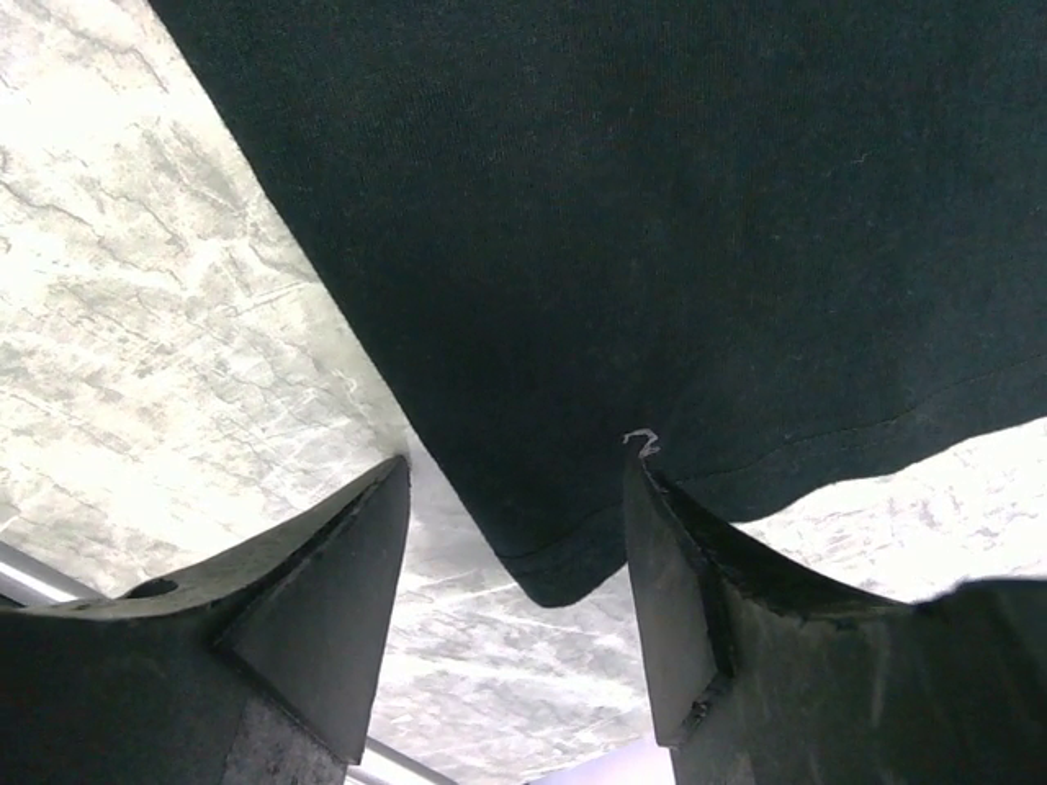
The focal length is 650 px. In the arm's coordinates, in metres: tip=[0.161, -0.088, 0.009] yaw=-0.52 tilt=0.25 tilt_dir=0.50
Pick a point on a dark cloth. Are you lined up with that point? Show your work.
Dark cloth: at (743, 229)
Where the gripper would land: (512, 463)
Offset right in the image ≈ 0.046 m
Offset up in the image ≈ 0.055 m
Image right, in the arm's axes = (cos(yaw), sin(yaw)) = (cos(-0.52), sin(-0.52)) = (0.868, -0.497)
Image up, in the arm's axes = (-sin(yaw), cos(yaw)) = (0.497, 0.868)
Move = offset right × image right + offset up × image up = 0.046 × (0.868, -0.497) + 0.055 × (0.497, 0.868) = (0.067, 0.025) m
Target = tip + move = (0.161, -0.088) + (0.067, 0.025) = (0.228, -0.063) m
Distance to move = √(0.067² + 0.025²) = 0.072 m
Lined up (within 0.02 m)? 0.072 ≥ 0.02, so no
